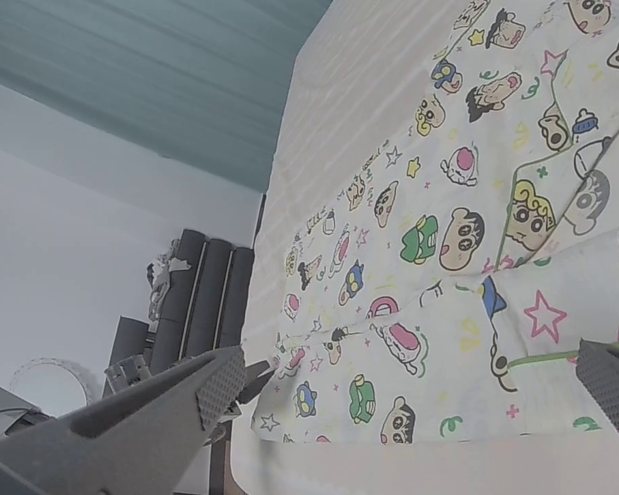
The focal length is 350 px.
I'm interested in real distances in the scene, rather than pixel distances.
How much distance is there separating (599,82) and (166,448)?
0.263 metres

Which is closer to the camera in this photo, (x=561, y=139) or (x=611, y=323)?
(x=611, y=323)

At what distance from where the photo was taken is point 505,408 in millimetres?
177

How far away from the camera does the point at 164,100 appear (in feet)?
6.688

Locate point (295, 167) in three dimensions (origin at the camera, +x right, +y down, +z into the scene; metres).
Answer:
(-0.034, -0.176, 0.786)

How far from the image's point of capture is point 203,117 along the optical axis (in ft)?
7.071

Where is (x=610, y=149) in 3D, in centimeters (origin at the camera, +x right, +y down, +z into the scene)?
(18.0, -5.3, 15.6)

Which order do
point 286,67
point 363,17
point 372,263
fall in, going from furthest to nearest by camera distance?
1. point 286,67
2. point 363,17
3. point 372,263

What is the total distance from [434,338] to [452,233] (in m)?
0.085

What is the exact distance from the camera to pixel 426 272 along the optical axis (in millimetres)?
289

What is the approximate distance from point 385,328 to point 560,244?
16.4 centimetres

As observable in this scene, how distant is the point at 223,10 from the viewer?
1517 millimetres

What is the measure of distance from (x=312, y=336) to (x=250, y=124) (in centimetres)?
198.4

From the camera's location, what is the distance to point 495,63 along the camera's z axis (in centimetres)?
26.3

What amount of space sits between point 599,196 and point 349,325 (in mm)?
260

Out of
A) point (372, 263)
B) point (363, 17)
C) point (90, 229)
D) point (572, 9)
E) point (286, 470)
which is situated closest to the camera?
point (572, 9)

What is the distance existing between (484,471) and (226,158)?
8.176ft

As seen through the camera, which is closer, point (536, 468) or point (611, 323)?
point (611, 323)

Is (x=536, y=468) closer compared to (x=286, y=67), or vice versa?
(x=536, y=468)

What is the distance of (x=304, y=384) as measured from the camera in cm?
42.5

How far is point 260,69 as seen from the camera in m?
1.804

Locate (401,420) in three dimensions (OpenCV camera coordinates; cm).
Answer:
(6.4, 13.5, 25.8)

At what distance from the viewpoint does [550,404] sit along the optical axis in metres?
0.150
